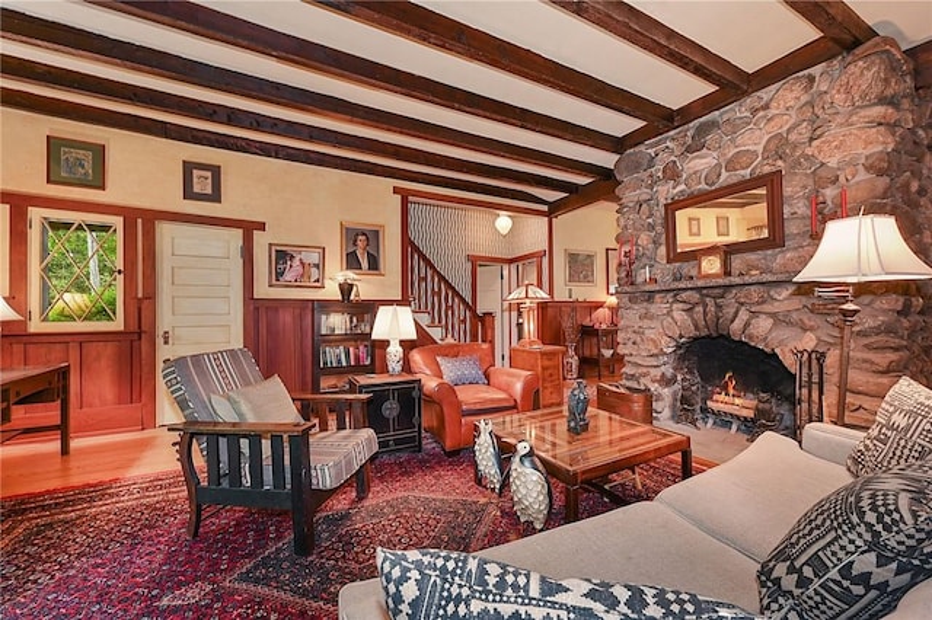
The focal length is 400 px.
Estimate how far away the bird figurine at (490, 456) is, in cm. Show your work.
Opposite edges: (485, 418), (492, 492)
True size ≈ 37.7 cm
Apparent size = √((492 - 485)² + (492 - 418)²) = 74 px
Distance = focal length × true size / apparent size = 400 × 37.7 / 74 = 203.8 cm
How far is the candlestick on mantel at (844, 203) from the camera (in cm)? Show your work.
Opposite edges: (843, 188), (844, 217)
True size ≈ 17.5 cm
Apparent size = √((844 - 843)² + (217 - 188)²) = 29 px
Distance = focal length × true size / apparent size = 400 × 17.5 / 29 = 241.4 cm
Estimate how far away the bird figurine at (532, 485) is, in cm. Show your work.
Opposite edges: (521, 440), (539, 530)
True size ≈ 40.6 cm
Apparent size = √((539 - 521)² + (530 - 440)²) = 92 px
Distance = focal length × true size / apparent size = 400 × 40.6 / 92 = 176.5 cm
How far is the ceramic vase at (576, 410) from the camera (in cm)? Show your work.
Opposite edges: (578, 379), (577, 435)
True size ≈ 31.9 cm
Apparent size = √((578 - 577)² + (435 - 379)²) = 56 px
Distance = focal length × true size / apparent size = 400 × 31.9 / 56 = 227.9 cm
